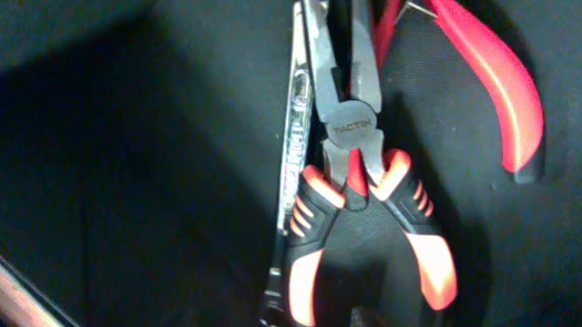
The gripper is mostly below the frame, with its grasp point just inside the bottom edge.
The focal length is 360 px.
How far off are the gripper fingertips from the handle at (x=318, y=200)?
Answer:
4.8 cm
